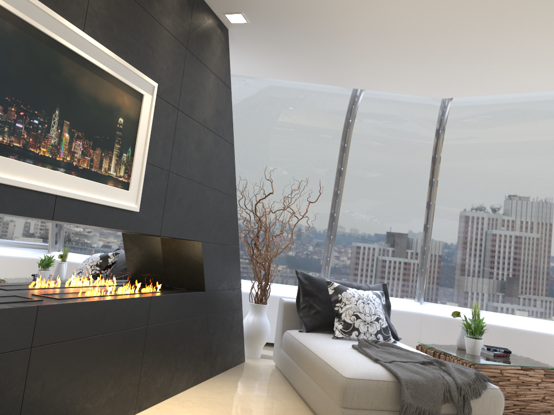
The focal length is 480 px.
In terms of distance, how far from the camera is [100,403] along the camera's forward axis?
2.74 meters

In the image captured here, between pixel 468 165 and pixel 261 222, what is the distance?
2741 millimetres

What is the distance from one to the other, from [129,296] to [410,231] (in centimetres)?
426

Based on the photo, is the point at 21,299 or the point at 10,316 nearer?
the point at 10,316

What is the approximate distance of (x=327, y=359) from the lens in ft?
11.4

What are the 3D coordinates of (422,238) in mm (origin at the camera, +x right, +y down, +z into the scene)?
(1908, 409, 6303)

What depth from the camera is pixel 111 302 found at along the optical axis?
108 inches

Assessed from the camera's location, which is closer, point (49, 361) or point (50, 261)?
point (49, 361)

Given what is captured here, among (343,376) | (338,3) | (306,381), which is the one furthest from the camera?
(306,381)

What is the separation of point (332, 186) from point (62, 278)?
12.8 ft

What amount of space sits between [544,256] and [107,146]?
16.8 ft

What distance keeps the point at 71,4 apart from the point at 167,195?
132 centimetres

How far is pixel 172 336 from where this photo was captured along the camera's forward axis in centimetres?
346

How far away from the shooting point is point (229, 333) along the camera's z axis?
14.6ft

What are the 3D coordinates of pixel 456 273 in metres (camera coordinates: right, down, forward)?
(2.31, 0.84, 6.16)

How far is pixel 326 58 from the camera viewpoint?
4.25 m

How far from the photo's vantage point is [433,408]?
3.02 m

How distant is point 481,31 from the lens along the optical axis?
11.4 feet

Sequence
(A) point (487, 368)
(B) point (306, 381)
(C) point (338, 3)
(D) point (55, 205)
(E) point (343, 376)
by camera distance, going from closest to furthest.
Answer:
(D) point (55, 205)
(E) point (343, 376)
(C) point (338, 3)
(B) point (306, 381)
(A) point (487, 368)

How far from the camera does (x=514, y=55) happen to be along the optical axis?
3781mm

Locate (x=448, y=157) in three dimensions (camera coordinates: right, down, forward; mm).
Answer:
(2152, -627, 6010)

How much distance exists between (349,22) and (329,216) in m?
3.06

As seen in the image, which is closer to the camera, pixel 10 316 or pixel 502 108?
pixel 10 316
